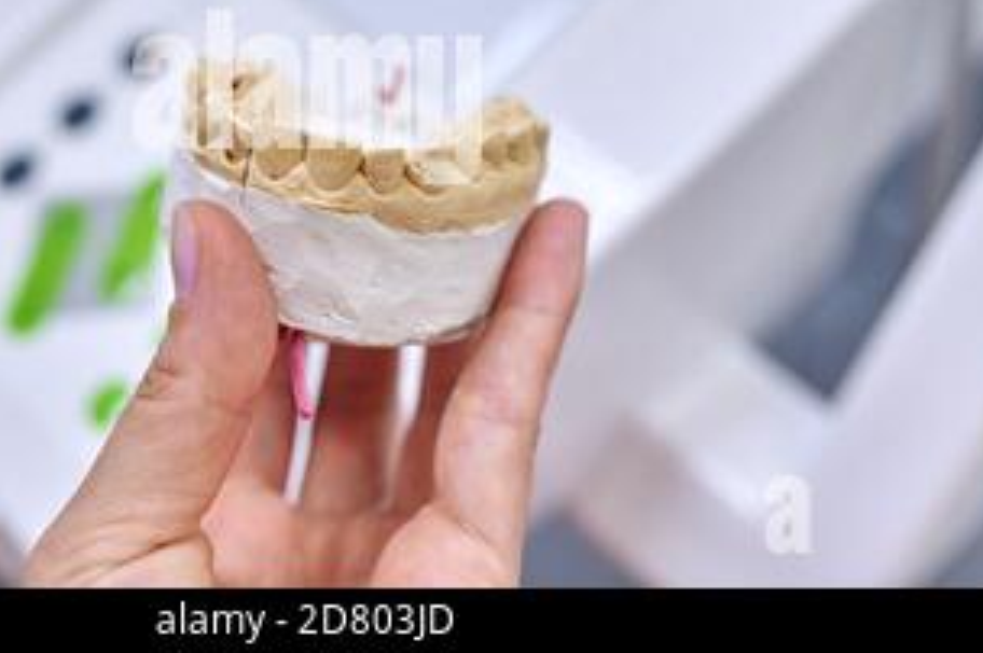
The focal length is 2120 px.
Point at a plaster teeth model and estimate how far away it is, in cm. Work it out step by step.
Position in the image: (363, 202)
Opposite edges: (182, 140), (509, 253)
Apparent span = sqrt((509 - 182)^2 + (253 - 140)^2) = 346 px
Actual span ≈ 6.4 cm
Depth = focal length * actual span / apparent span = 2120 * 6.4 / 346 = 39.2 cm
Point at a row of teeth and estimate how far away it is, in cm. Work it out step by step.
Position in the image: (354, 156)
Opposite edges: (195, 143), (531, 163)
Apparent span = sqrt((531 - 195)^2 + (163 - 143)^2) = 337 px
Actual span ≈ 6.1 cm
Depth = focal length * actual span / apparent span = 2120 * 6.1 / 337 = 38.4 cm
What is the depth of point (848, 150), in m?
0.570
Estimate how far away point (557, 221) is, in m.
0.418
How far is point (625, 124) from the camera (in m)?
0.510
